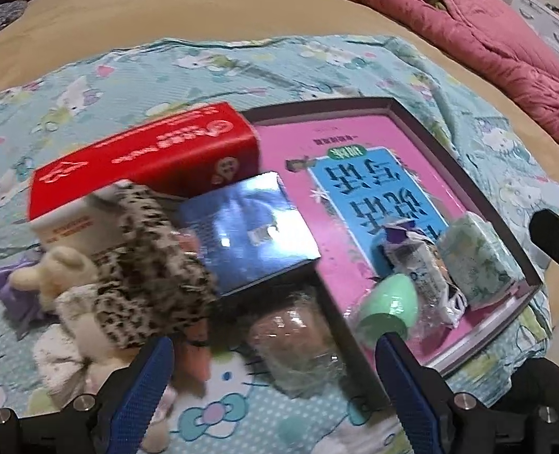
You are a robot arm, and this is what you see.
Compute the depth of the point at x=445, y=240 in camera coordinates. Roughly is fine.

The depth is 26cm.

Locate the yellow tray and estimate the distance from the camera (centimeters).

I can't see the yellow tray here.

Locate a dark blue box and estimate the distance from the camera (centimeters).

x=249, y=232, 20cm

